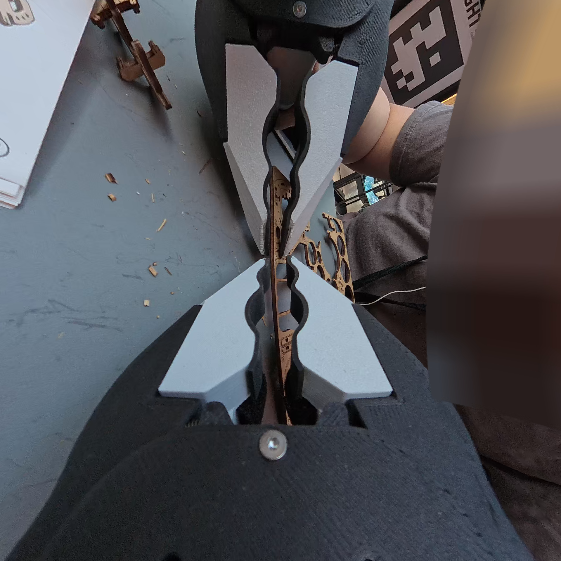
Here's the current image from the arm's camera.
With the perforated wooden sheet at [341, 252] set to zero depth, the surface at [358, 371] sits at -21.9 centimeters.
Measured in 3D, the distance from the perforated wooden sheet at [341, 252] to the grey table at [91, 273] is 25.1 centimeters.
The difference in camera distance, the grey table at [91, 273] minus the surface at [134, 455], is 3.5 centimeters.
